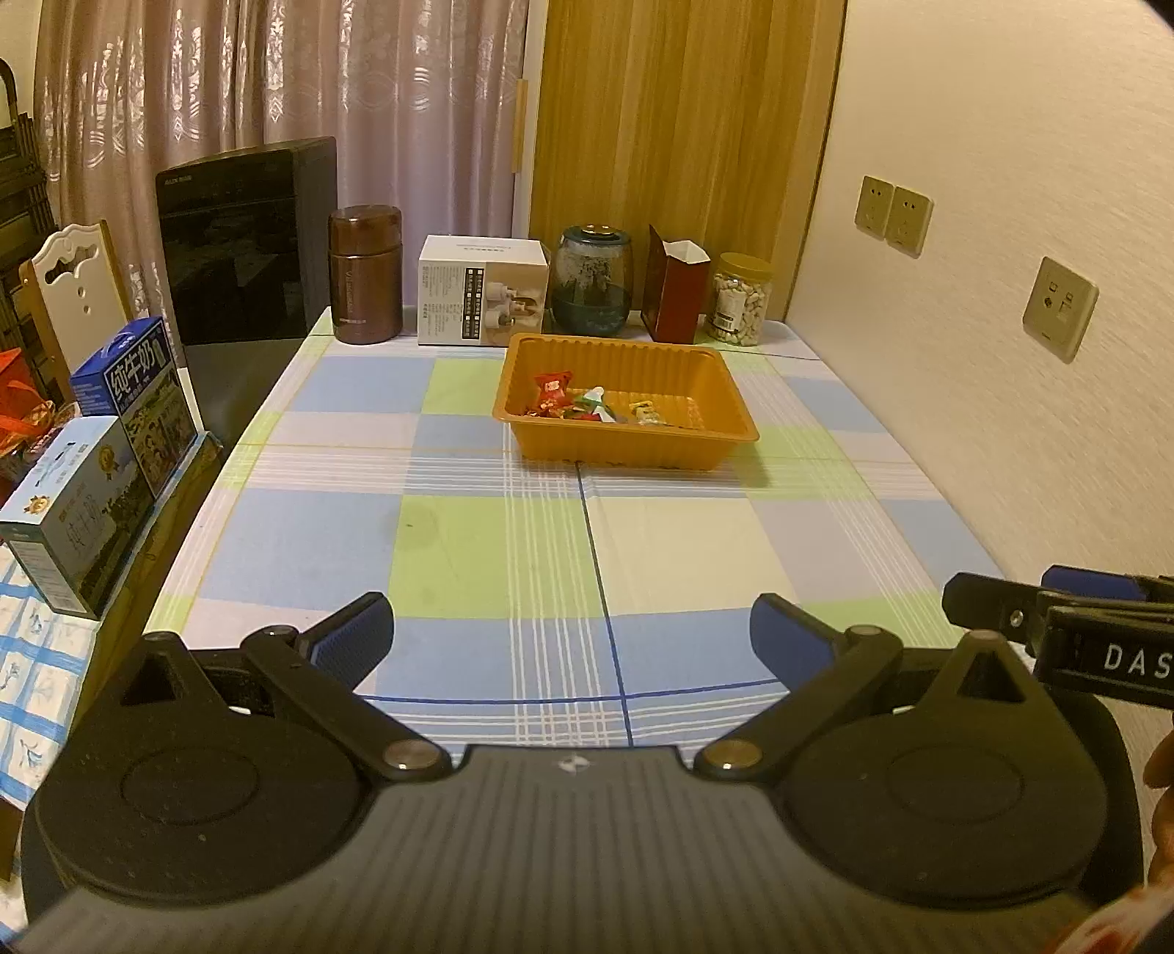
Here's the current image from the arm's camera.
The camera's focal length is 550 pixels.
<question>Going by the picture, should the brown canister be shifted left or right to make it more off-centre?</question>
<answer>left</answer>
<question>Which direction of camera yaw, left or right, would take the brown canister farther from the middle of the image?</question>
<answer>right</answer>
